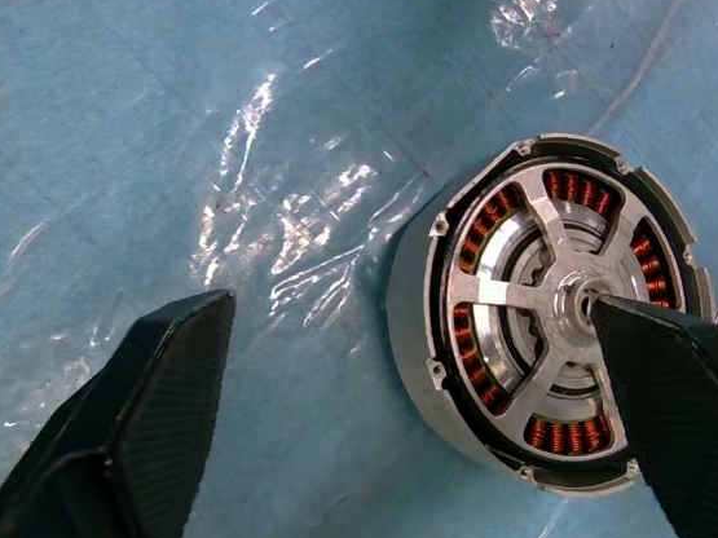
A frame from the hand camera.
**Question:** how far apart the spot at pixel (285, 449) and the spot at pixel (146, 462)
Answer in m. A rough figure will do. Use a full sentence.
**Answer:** The direct distance between the spot at pixel (285, 449) and the spot at pixel (146, 462) works out to 0.08 metres.

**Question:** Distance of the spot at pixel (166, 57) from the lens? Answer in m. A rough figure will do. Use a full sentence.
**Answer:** The spot at pixel (166, 57) is at a depth of 0.14 metres.

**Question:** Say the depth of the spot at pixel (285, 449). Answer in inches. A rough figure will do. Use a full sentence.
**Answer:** The camera sees the spot at pixel (285, 449) at a depth of 5 inches.

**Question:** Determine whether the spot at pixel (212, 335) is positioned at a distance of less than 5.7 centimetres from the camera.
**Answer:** No

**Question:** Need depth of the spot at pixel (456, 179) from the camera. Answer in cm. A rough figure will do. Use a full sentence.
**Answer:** The spot at pixel (456, 179) is at a depth of 17 centimetres.

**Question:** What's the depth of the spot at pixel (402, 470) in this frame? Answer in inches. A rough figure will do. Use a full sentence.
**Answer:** Measured from the camera, the spot at pixel (402, 470) is 6 inches away.

